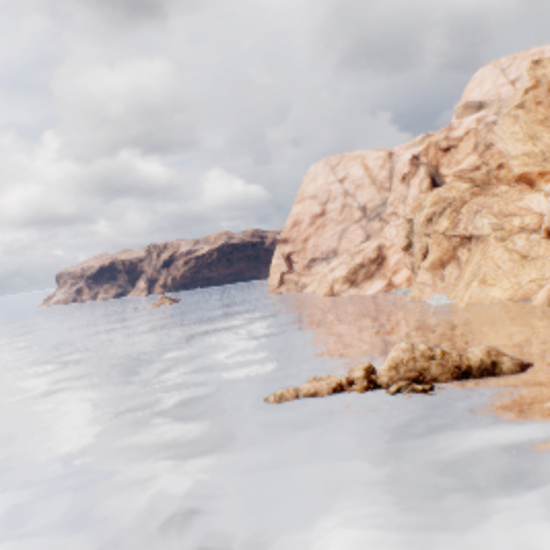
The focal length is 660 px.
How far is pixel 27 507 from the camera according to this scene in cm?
3093

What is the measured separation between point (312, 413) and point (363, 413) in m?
3.28

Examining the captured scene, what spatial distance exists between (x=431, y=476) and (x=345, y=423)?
9.51 metres

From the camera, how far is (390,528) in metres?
24.5

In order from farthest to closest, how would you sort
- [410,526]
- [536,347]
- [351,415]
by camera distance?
[536,347]
[351,415]
[410,526]

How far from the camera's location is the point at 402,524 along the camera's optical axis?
24748 mm

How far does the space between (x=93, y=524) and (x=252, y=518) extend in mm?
6917

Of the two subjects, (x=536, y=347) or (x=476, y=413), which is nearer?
(x=476, y=413)

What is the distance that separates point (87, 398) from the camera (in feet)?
179

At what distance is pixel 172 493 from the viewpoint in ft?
99.9

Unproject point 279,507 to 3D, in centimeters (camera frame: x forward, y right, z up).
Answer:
(2746, 1, -934)

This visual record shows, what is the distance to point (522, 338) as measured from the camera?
181ft

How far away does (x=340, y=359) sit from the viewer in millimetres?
56695

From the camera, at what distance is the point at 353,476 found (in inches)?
1177

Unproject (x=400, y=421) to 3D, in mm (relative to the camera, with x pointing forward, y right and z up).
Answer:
(37068, 6593, -7805)

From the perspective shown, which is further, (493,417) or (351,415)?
(351,415)

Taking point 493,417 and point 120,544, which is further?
point 493,417

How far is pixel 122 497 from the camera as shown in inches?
1209

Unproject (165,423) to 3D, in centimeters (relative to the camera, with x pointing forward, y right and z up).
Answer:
(4300, -730, -951)

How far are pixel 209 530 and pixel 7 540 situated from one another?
343 inches

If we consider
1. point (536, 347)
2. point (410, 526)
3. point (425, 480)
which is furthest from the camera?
point (536, 347)

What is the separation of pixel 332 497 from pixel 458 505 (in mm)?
4977

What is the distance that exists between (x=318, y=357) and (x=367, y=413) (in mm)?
19598
